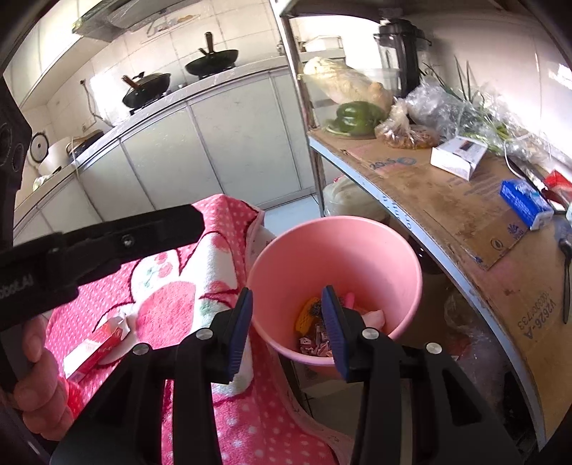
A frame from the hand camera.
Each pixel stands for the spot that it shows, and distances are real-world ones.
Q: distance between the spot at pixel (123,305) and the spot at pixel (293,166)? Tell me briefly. Somewhere around 1.010 metres.
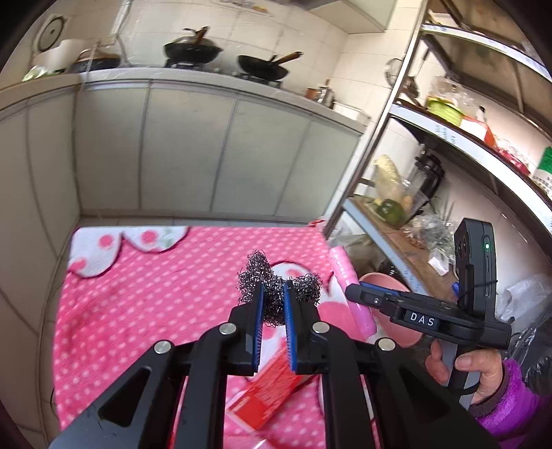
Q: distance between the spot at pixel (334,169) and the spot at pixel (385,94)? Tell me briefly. Somewhere around 0.600 metres.
